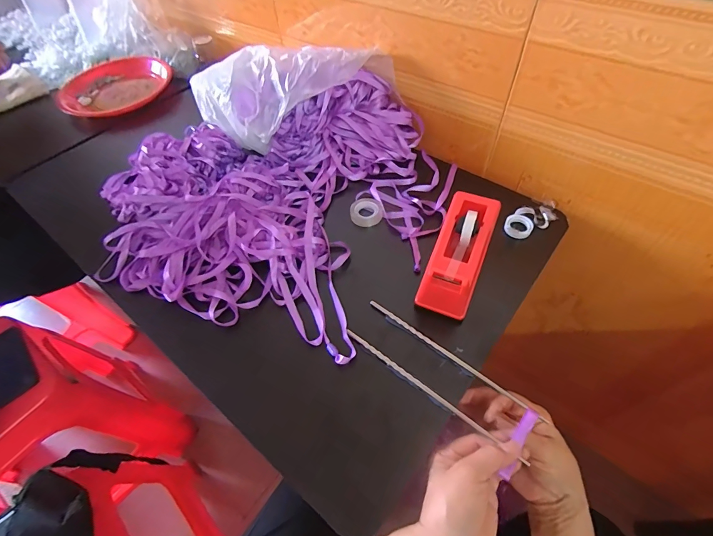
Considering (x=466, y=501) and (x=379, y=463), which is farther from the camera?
(x=379, y=463)

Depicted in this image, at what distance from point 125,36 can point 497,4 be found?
2.898 ft

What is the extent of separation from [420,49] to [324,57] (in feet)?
0.478

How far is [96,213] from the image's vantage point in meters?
1.031

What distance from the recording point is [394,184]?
57.5 centimetres

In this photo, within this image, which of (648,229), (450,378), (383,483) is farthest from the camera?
(648,229)

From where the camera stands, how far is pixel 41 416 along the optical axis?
2.349 ft

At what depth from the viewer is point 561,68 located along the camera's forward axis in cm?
44.7

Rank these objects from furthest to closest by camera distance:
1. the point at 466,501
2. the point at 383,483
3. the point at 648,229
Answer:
the point at 648,229 → the point at 383,483 → the point at 466,501

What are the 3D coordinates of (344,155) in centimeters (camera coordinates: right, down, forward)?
(-2.1, -18.9, 60.7)

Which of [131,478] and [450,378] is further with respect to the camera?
[131,478]

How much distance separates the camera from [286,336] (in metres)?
0.429

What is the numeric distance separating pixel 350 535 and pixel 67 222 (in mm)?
1055

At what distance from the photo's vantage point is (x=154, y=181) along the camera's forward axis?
0.535 m

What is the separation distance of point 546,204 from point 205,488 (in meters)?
1.162

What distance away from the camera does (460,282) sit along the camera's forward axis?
0.391m

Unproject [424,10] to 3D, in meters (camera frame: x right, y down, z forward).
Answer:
(0.095, -0.358, 0.502)

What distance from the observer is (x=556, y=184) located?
554 mm

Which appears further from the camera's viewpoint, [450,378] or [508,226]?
[508,226]

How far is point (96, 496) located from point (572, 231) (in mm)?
914

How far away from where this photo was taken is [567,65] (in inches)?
17.36

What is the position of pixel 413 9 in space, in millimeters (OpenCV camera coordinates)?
(81, -367, 511)

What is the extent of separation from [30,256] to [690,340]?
1.416 m
